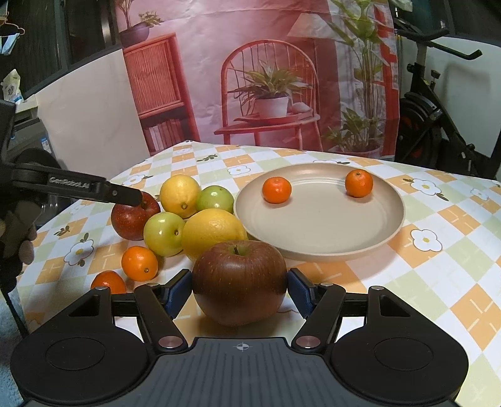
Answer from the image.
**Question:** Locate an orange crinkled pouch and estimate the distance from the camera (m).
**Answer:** The camera can't see the orange crinkled pouch from here.

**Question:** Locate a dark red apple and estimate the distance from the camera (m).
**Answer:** (x=240, y=282), 0.119 m

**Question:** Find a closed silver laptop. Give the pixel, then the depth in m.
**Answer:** The camera can't see the closed silver laptop from here.

